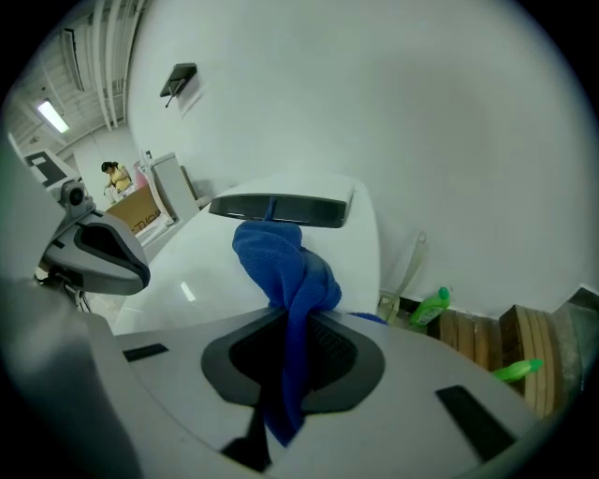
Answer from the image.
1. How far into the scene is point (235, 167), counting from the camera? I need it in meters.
Point (235, 167) sits about 0.546 meters away.
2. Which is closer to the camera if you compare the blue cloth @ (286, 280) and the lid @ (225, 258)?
Closer: the blue cloth
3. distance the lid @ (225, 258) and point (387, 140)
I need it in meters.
Around 0.387 meters.
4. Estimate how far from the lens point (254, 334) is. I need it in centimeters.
It's roughly 6.5 centimeters from the lens.
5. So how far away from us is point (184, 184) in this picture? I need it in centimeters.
The depth is 58.9 centimeters.
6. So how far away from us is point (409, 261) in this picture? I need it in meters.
About 0.371 meters from the camera.
